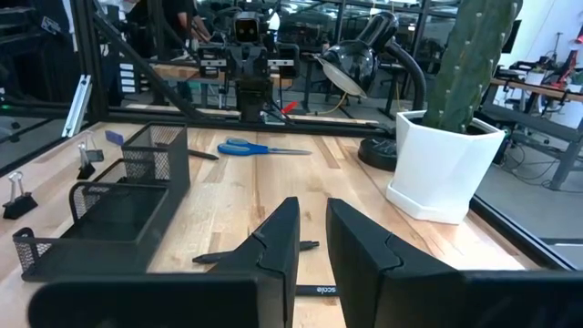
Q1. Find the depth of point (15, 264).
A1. Approx. 29.0 cm.

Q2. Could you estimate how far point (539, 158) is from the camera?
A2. Approx. 305.0 cm.

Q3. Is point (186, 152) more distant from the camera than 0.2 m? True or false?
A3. True.

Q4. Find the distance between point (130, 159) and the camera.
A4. Approx. 35.0 cm.

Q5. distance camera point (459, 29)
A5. Approx. 37.0 cm.

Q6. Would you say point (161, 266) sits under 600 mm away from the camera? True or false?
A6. True.

